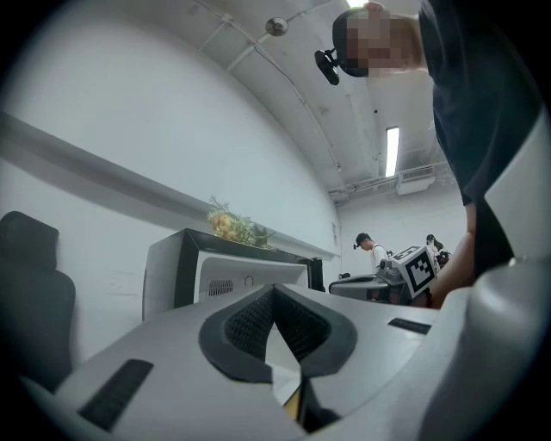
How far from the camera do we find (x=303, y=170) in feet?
6.584

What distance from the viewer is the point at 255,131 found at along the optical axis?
115.9 cm

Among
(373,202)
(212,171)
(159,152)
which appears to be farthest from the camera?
(373,202)

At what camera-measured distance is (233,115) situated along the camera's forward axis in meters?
0.947

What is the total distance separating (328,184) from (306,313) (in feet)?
10.832

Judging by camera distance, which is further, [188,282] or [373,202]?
[373,202]

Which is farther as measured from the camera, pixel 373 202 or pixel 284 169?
pixel 373 202

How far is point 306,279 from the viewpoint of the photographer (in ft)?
1.353

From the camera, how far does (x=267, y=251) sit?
0.788 ft

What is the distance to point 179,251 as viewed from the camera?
12.3 centimetres

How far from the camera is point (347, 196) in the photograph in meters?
3.294

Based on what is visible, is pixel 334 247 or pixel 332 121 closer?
pixel 332 121

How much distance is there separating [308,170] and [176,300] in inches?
96.33

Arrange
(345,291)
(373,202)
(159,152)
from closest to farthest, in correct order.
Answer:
(345,291), (159,152), (373,202)

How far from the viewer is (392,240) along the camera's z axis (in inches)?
102.69

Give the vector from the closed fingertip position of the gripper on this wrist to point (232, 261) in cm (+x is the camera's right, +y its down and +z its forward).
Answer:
(-6.8, 0.7, 6.6)

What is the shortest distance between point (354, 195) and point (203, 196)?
12.677ft

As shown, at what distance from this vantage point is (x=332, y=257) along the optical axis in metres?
2.611

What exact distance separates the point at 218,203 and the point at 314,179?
2146mm

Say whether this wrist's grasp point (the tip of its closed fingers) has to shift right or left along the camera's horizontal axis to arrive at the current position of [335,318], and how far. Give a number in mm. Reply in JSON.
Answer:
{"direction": "right", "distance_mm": 24}

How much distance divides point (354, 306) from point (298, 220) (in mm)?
1444

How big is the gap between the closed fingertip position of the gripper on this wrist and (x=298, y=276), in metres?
0.360

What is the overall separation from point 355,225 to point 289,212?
281.6 cm

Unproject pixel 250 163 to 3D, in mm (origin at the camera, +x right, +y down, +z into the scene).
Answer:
(-197, -467, 1018)

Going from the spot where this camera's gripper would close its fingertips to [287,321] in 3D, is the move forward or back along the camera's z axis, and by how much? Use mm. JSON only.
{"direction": "back", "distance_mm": 27}

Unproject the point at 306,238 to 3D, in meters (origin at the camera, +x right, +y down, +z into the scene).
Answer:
(0.414, 0.235, 1.591)

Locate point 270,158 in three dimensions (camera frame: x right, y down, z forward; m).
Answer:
(-0.033, -0.644, 1.284)
